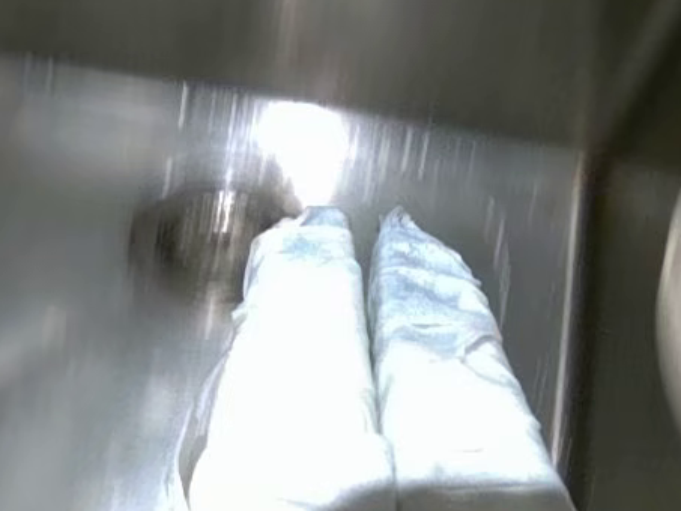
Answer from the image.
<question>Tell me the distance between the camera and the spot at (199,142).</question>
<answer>67.5 cm</answer>
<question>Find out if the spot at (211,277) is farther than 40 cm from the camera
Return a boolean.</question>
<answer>true</answer>
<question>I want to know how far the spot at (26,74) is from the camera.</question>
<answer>68.8 cm</answer>
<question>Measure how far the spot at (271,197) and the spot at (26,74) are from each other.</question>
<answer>20.4 cm</answer>
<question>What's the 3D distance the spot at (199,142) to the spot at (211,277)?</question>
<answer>11.1 cm</answer>
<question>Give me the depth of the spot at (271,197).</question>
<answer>65.2 cm</answer>
